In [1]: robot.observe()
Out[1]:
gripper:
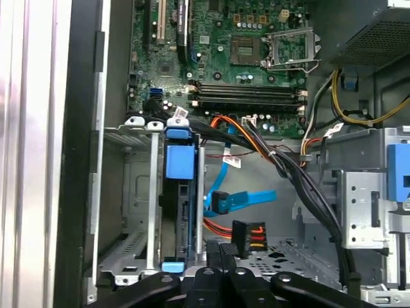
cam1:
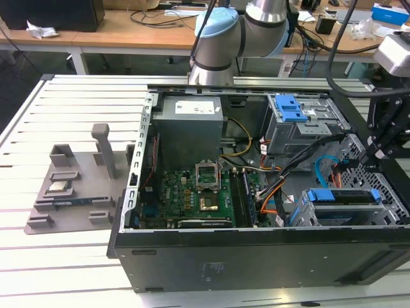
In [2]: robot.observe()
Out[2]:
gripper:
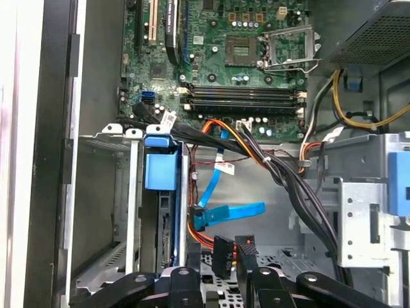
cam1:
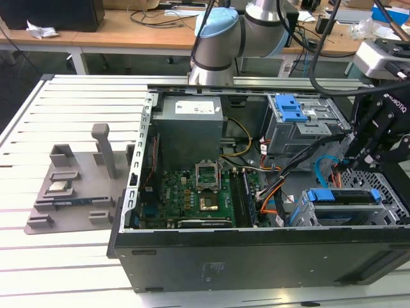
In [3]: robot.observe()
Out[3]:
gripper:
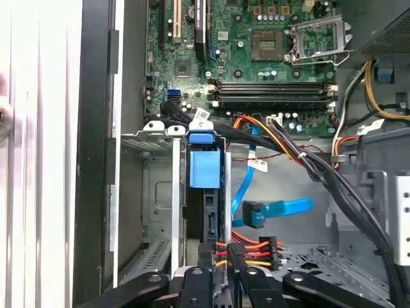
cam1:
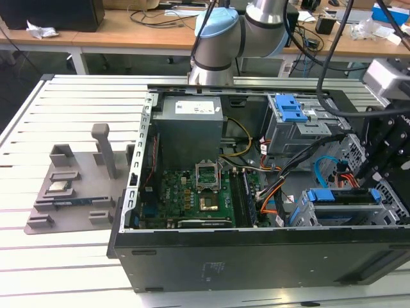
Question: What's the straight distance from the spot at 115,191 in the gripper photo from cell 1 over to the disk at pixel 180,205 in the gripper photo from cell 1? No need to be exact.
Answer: Somewhere around 14 cm.

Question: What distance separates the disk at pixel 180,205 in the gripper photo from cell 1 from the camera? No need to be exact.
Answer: About 20 cm.

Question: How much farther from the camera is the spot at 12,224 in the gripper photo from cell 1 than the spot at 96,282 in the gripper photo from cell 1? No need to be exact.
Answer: Roughly 16 cm farther from the camera.

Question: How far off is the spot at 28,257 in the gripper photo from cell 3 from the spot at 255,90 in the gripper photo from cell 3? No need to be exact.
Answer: roughly 37 cm

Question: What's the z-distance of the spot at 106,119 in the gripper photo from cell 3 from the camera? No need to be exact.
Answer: I'd estimate 17 cm.

